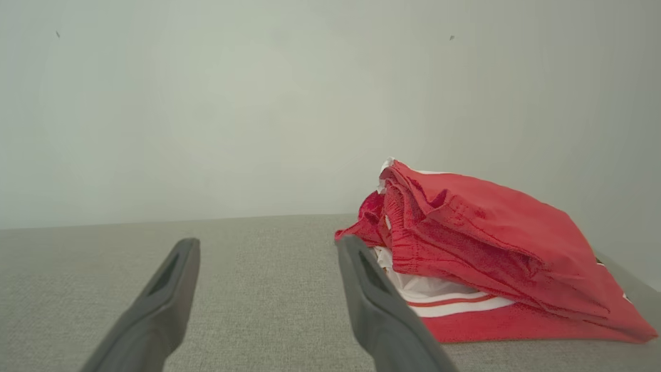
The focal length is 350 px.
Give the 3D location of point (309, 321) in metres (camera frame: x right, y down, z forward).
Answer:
(-0.016, 0.103, 0.259)

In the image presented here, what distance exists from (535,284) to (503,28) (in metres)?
0.438

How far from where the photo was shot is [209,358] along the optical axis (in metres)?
0.219

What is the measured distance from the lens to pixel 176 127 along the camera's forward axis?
0.555 metres

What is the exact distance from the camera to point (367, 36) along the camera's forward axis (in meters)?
0.552

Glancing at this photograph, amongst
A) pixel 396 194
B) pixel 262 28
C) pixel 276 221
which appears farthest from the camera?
pixel 262 28

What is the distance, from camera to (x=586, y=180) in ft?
2.175

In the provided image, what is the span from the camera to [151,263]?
1.075ft

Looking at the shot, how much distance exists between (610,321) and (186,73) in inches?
22.25

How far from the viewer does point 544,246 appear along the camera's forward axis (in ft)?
0.841

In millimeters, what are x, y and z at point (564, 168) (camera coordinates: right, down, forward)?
(389, -26, 652)

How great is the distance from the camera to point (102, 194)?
56.9cm

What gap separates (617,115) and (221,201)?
0.659m

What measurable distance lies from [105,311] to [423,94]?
1.706ft

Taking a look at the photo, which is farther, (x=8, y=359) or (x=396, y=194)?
(x=396, y=194)

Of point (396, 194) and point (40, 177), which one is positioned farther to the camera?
point (40, 177)

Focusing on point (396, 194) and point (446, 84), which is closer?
point (396, 194)

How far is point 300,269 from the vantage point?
1.073 feet

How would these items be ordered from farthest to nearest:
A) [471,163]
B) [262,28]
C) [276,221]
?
[471,163] > [262,28] > [276,221]

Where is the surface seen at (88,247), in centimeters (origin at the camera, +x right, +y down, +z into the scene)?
(-26.9, 6.6, 35.4)

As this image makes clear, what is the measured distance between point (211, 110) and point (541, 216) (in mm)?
455

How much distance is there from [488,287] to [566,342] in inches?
2.55

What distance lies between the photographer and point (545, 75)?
60.1cm
